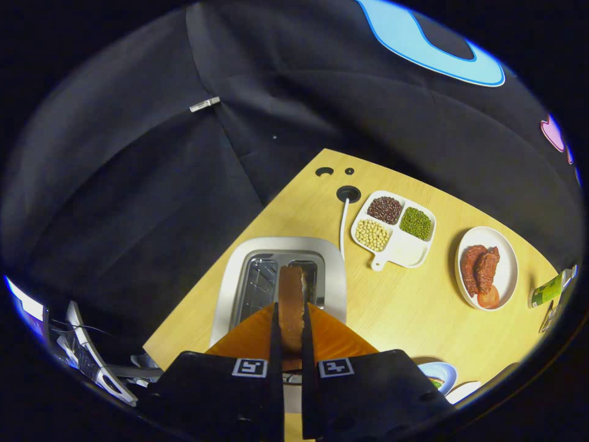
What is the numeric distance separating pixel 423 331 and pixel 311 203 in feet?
1.236

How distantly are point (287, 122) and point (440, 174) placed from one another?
49.9 centimetres

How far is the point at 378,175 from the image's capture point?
0.472 metres

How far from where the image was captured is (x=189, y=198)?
2.166 ft

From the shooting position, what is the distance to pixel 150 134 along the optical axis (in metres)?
0.440

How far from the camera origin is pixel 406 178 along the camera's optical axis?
1.478 ft

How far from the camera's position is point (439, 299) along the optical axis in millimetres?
265

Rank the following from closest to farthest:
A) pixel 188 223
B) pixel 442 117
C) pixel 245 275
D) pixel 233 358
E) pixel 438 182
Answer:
1. pixel 233 358
2. pixel 245 275
3. pixel 442 117
4. pixel 438 182
5. pixel 188 223

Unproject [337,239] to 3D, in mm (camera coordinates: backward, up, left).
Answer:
(-378, -39, -83)

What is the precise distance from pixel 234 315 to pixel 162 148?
0.612 metres

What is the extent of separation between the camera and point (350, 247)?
36.2 centimetres

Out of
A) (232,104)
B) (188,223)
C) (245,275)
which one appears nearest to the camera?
(245,275)

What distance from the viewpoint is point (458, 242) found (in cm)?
31.8

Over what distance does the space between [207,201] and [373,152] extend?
61.0cm

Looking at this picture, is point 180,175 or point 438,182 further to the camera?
point 180,175

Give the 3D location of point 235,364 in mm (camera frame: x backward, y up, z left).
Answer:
(-59, -67, 24)

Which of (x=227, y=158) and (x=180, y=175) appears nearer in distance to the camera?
(x=180, y=175)

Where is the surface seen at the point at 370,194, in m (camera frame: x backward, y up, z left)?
(-0.409, 0.065, -0.164)

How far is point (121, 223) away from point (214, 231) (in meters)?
0.393

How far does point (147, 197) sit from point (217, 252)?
429mm

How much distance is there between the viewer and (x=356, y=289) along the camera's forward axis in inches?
12.25

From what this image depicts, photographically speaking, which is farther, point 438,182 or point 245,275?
point 438,182

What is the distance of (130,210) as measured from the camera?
50.1 centimetres
